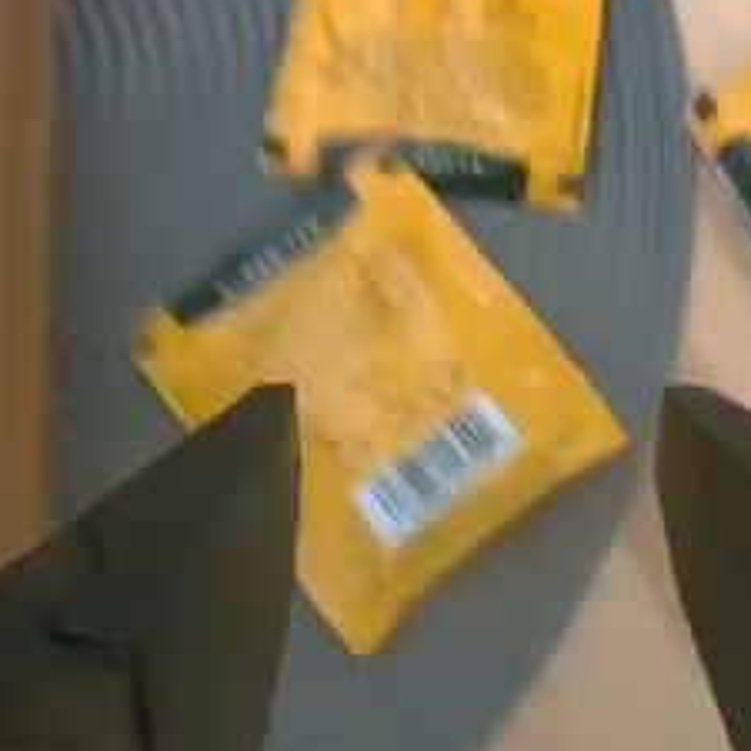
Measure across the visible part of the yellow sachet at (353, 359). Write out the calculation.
Real span ≈ 7.0 cm
Edge pixels: (273, 250), (488, 543)
Apparent span = √((488 - 273)² + (543 - 250)²) = 363 px
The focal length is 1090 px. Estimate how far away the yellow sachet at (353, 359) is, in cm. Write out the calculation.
Distance = focal length · real span / apparent span = 1090 · 7.0 / 363 = 21.0 cm
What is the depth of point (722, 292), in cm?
21.4
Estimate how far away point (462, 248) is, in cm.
21.2
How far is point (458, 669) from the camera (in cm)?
18.9
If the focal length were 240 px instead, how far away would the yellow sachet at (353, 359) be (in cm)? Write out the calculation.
Distance = focal length · real span / apparent span = 240 · 7.0 / 363 = 4.6 cm
